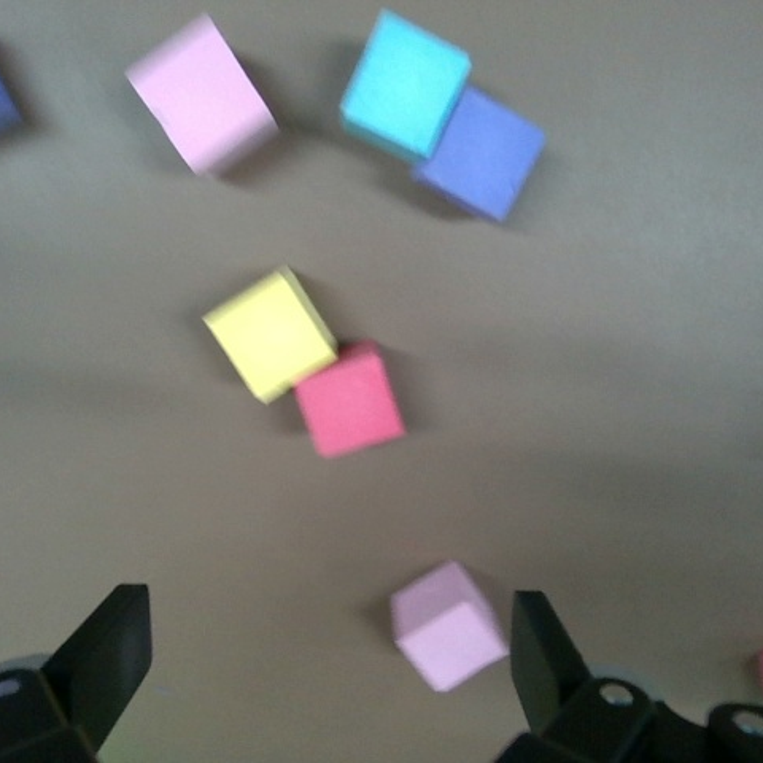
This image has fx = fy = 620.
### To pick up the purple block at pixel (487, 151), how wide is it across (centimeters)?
5.9cm.

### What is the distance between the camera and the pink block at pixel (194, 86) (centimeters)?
36.1cm.

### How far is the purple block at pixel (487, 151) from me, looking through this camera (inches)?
15.1in.

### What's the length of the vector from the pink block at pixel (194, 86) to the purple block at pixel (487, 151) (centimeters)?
18.1cm.

